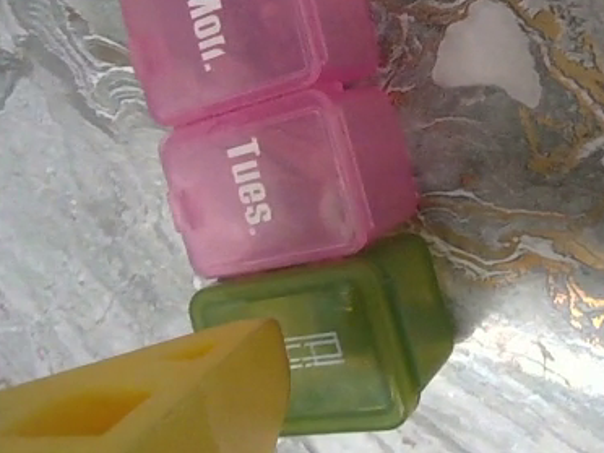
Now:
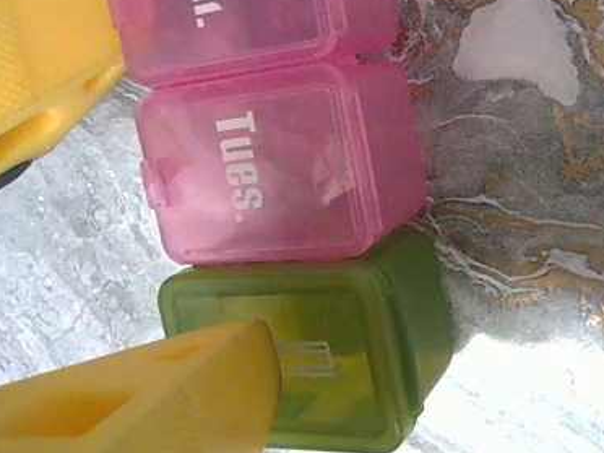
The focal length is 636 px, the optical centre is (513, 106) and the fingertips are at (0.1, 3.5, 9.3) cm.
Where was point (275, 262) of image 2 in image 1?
[285, 267]
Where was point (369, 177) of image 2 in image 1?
[359, 185]
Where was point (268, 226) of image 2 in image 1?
[277, 236]
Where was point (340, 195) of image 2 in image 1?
[335, 203]
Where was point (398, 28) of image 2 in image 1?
[381, 46]
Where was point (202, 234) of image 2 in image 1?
[222, 250]
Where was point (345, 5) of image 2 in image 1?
[325, 40]
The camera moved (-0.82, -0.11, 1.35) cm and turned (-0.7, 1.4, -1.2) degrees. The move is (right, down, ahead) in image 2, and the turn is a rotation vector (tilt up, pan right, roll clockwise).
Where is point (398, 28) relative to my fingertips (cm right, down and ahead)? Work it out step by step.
Same point in image 1: (381, 46)
Lens distortion: small
Corrected for the turn = (381, 46) rotated by (0.7, -1.4, 1.2) degrees = (366, 35)
Shift in x = 366 - 398 = -32 px
Pixels from centre = 366 - 513 = -147 px
Depth = (focal length * move right - pixels from centre * move ahead) / shift = (636 * (-0.82) - (-147) * 1.35) / (-32) = (-521.52 - (-198.45)) / (-32) = -323.07 / (-32) = 10.1 cm
Right of the camera = (x - centre x) * depth / focal length = (398 - 513) * 10.1 / 636 = -1.8 cm
Down from the camera = (y - centre y) * depth / focal length = (28 - 106) * 10.1 / 636 = -1.2 cm
Offset = (right, down, depth) - fingertips = (-1.8, -1.2, 10.1) - (0.1, 3.5, 9.3) = (-1.9, -4.7, 0.8) cm
Between the fingers? no
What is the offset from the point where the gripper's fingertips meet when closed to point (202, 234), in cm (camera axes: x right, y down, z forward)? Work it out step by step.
Same point in image 1: (222, 250)
Lens distortion: small
Corrected for the turn = (222, 250) rotated by (0.7, -1.4, 1.2) degrees = (201, 237)
Shift in y = 237 - 234 = 3 px, too small to triangulate
Estimated depth: about 9.8 cm
Right of the camera = (x - centre x) * depth / focal length = (202 - 513) * 9.8 / 636 = -4.8 cm
Down from the camera = (y - centre y) * depth / focal length = (234 - 106) * 9.8 / 636 = 2.0 cm
Offset = (right, down, depth) - fingertips = (-4.8, 2.0, 9.8) - (0.1, 3.5, 9.3) = (-4.9, -1.5, 0.5) cm
Between the fingers? maybe
